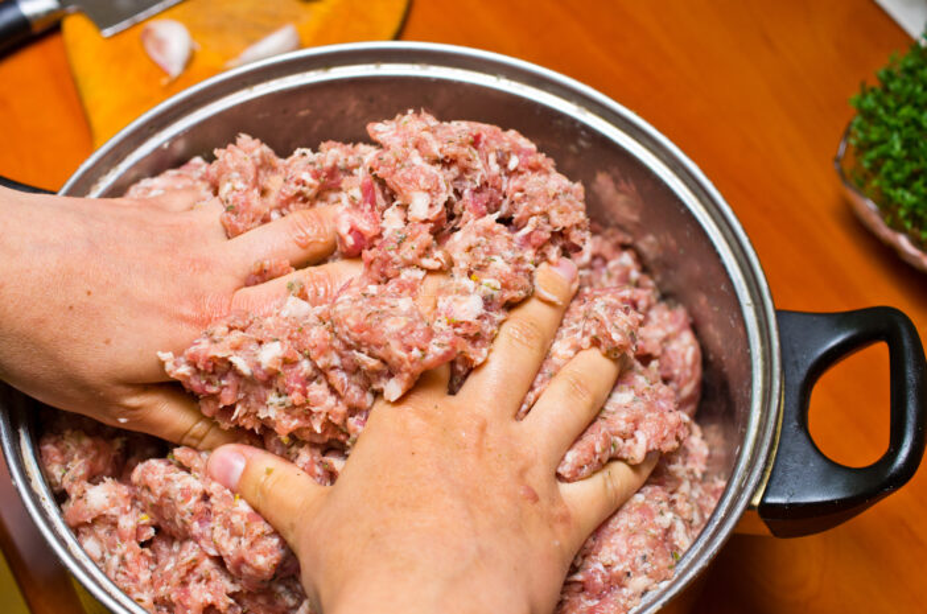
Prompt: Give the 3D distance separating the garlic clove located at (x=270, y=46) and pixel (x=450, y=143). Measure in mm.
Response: 139

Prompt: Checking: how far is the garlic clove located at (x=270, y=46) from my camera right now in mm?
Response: 486

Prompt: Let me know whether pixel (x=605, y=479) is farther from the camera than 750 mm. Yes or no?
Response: no

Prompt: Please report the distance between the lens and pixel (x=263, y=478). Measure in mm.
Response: 352

